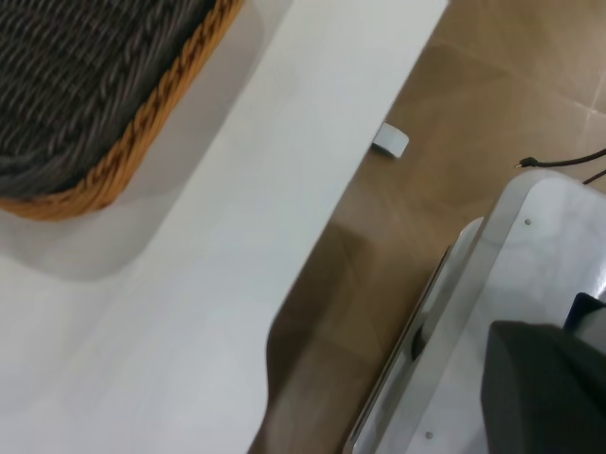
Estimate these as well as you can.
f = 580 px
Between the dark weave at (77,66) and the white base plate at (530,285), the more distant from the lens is the white base plate.
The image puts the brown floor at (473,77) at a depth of 1363 mm.
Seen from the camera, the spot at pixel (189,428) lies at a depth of 351 mm.
